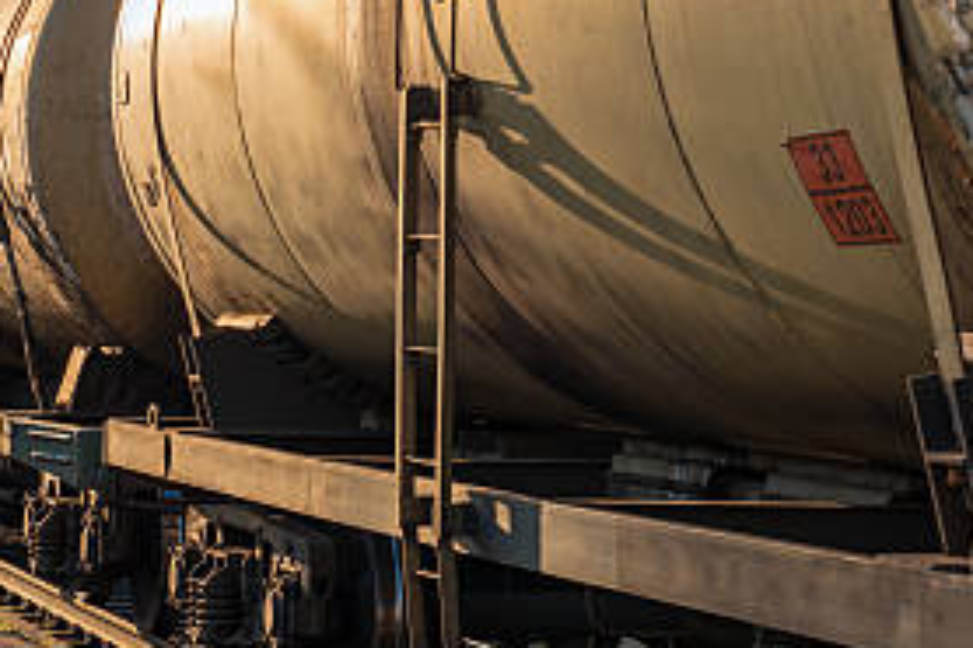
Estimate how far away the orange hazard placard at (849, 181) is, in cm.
569.1
